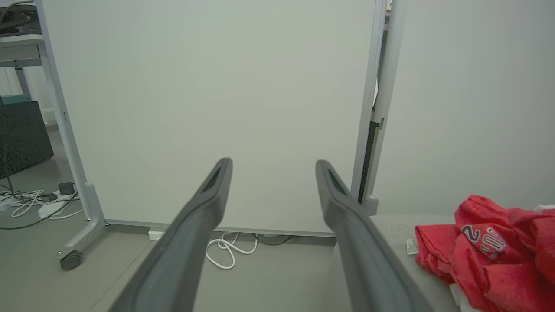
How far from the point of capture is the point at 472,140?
2.010ft

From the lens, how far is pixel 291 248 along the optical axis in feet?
2.675

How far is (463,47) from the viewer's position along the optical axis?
20.84 inches

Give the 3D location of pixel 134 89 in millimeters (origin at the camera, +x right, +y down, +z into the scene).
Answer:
(-437, -202, 647)

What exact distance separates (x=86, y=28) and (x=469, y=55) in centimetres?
107.7

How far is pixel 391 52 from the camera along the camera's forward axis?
1.823 feet

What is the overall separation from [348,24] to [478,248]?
0.547 meters

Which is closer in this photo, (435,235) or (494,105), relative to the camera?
(435,235)

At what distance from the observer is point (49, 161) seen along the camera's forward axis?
1.668m

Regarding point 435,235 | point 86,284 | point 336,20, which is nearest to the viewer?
point 435,235

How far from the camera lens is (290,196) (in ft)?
2.419

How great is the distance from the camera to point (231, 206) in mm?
763

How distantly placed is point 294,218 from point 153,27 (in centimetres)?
74.1

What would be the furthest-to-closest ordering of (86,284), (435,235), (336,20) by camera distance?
(86,284) > (336,20) > (435,235)

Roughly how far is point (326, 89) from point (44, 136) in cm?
228.2

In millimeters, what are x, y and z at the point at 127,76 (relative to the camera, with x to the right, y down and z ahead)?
(-450, -240, 634)

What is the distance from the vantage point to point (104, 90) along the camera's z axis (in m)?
0.655

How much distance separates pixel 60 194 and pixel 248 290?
1197mm

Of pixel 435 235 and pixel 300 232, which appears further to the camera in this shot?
pixel 300 232

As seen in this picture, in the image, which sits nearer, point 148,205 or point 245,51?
point 245,51

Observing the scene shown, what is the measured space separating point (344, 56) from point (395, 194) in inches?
18.62

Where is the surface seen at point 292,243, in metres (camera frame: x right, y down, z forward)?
(0.067, 0.351, 0.837)

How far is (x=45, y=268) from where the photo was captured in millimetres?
693
